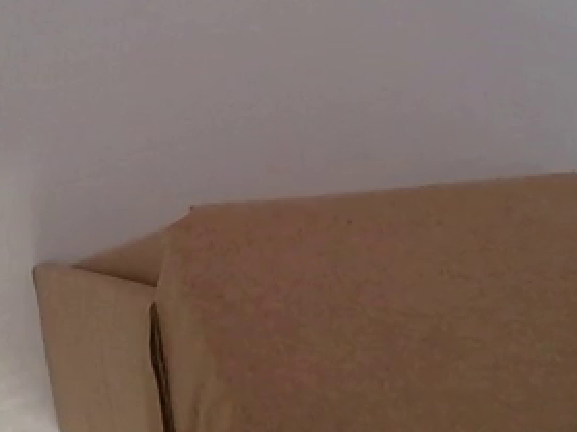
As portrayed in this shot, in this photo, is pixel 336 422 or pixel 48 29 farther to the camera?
pixel 48 29

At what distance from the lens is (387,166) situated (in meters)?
0.217

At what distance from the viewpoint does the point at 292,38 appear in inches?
8.05

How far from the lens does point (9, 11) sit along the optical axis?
0.174 m

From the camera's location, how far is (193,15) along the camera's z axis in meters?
0.193

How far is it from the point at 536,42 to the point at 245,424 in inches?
7.31

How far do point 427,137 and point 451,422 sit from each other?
0.467 feet

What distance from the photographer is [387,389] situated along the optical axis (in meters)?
0.089

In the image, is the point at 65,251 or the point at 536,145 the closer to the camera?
the point at 65,251

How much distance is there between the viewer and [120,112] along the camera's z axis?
0.186 meters

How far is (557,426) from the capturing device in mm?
90

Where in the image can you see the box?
[503, 335]

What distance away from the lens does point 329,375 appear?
89mm

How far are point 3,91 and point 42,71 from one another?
0.010 meters

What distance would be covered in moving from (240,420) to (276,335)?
0.041ft

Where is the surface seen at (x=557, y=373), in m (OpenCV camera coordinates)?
(0.030, 0.018, 0.097)

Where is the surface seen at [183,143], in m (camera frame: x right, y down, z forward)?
(-0.026, -0.017, 0.193)
